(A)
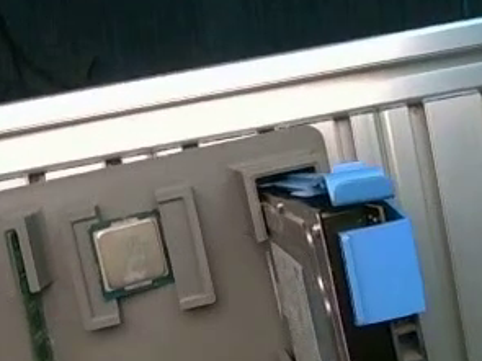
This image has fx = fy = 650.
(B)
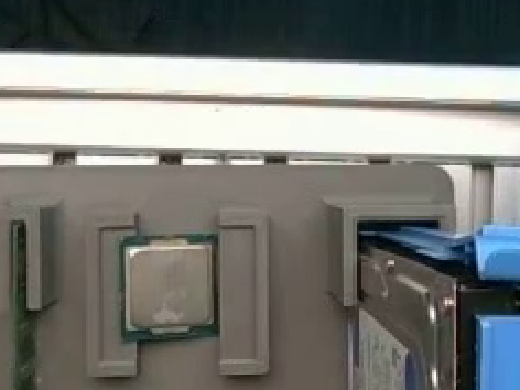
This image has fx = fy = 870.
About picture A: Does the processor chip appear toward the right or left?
left
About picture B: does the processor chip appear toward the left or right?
left
